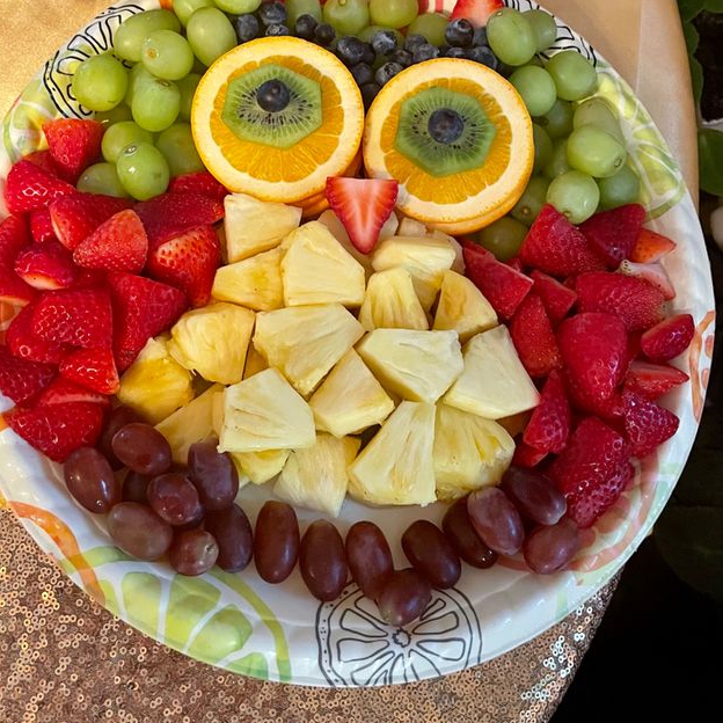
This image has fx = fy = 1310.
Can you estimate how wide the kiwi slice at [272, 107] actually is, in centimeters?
4.5 centimeters

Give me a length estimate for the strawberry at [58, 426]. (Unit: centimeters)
3.9 centimeters

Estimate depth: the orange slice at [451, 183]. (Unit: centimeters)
59.6 centimeters

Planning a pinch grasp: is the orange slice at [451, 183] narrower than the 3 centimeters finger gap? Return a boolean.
false

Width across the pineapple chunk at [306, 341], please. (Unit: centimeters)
4.4 centimeters

